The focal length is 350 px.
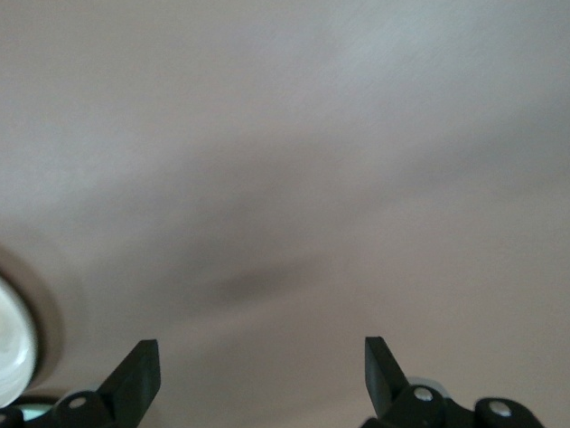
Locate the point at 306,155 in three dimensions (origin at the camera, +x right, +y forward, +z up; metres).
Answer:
(0.019, 0.303, 0.051)

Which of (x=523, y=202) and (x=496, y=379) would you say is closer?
(x=523, y=202)

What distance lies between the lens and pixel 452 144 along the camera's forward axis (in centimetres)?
29.4

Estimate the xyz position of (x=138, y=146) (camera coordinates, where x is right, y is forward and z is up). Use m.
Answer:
(-0.129, 0.309, 0.060)

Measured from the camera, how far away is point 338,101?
11.36 inches

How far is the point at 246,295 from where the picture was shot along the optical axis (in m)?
0.348

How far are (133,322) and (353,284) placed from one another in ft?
0.760

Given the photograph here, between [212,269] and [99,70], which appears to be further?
[212,269]

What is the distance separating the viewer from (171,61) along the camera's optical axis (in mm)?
286

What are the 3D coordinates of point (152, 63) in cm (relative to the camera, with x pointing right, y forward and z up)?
(-10.9, 28.7, 12.4)

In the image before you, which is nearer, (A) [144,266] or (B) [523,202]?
(B) [523,202]

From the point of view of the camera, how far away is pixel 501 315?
0.342 meters

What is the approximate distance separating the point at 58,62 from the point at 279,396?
388 mm

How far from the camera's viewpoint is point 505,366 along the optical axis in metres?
0.360

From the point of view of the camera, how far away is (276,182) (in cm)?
31.2

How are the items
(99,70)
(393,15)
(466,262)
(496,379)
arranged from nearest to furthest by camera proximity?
(393,15)
(99,70)
(466,262)
(496,379)

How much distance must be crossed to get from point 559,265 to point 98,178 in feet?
1.431

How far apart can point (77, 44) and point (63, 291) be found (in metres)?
0.237

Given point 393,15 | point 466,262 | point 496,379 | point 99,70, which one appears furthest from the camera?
point 496,379

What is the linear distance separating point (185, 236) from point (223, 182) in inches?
2.60

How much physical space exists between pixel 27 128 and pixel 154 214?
0.437 feet

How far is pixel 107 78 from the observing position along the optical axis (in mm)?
292

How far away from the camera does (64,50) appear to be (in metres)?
0.287
